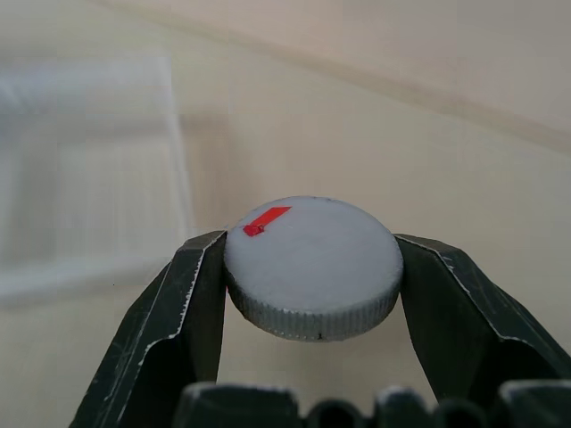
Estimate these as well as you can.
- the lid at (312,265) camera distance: 8.7 cm.
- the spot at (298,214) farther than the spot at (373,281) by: 2.1 cm.
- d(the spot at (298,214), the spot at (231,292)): 3.1 cm.
